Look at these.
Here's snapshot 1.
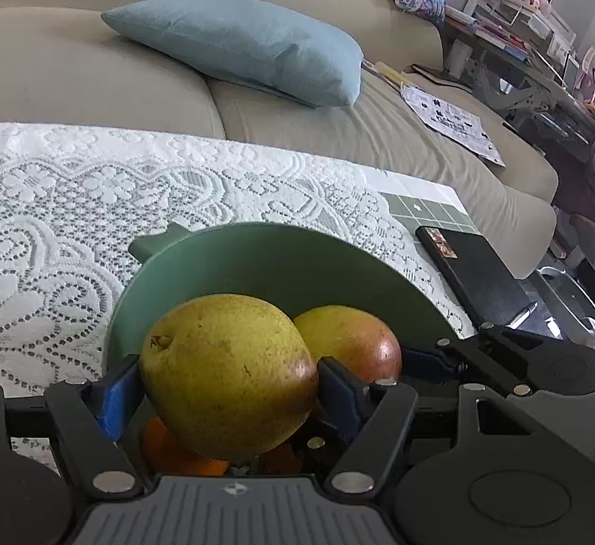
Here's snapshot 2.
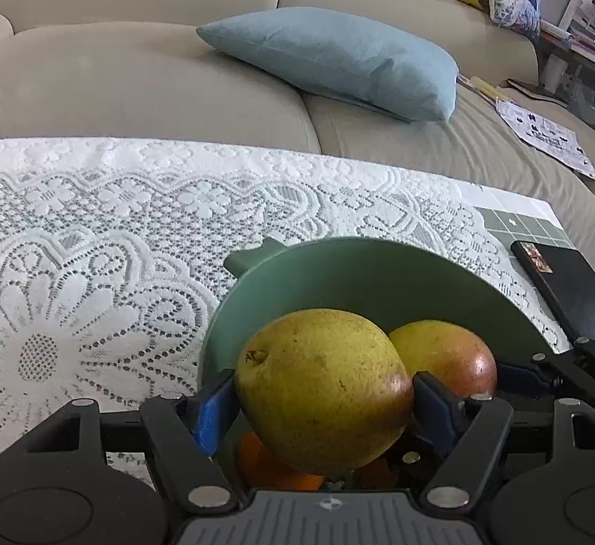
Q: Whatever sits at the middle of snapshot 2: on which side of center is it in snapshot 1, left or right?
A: left
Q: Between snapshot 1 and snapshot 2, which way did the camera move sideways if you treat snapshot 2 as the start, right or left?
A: right
